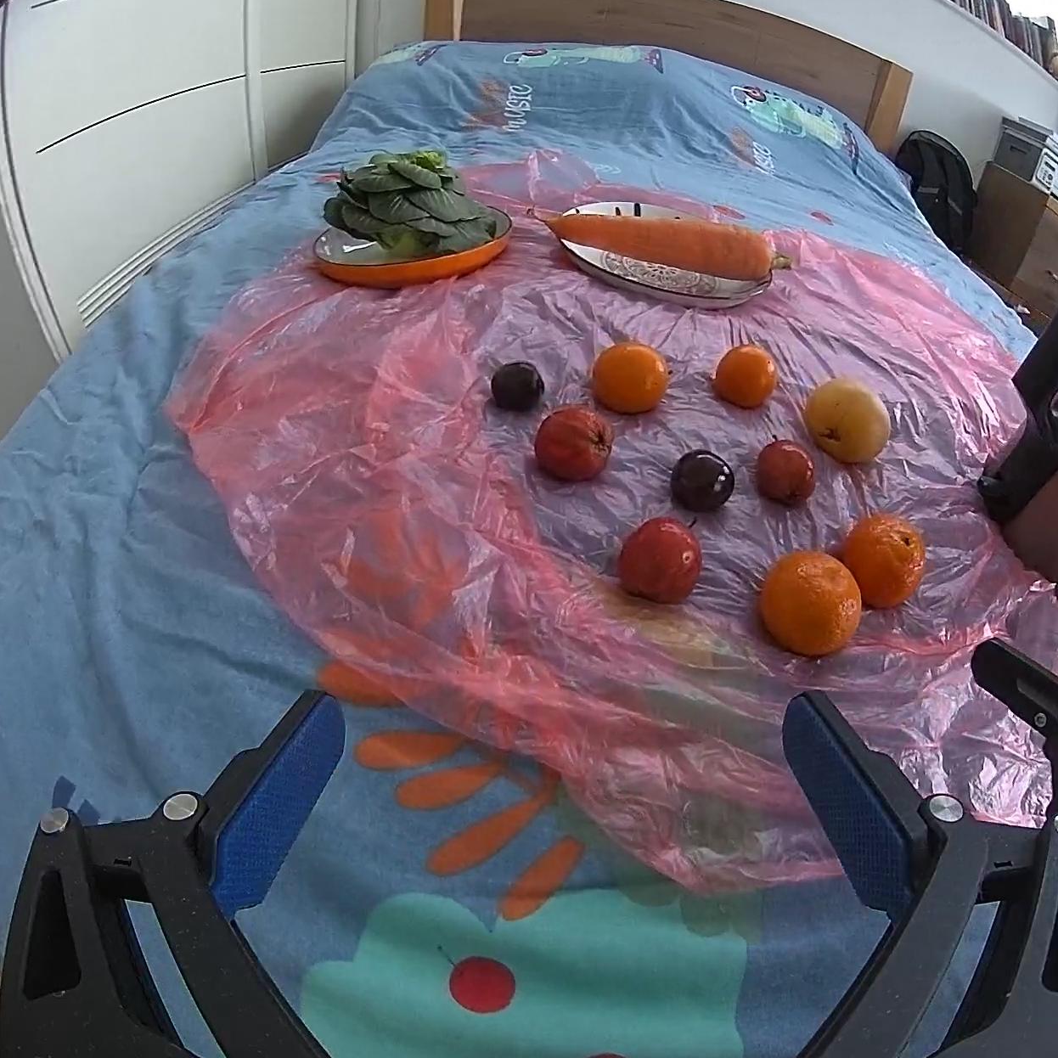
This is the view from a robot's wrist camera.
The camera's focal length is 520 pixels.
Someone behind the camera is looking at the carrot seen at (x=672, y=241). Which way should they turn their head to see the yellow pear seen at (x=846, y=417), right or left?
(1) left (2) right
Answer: 2
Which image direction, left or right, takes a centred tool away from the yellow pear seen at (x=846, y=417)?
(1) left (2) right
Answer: 1
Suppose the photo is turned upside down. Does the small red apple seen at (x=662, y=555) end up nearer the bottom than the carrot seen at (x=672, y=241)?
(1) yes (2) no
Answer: 2
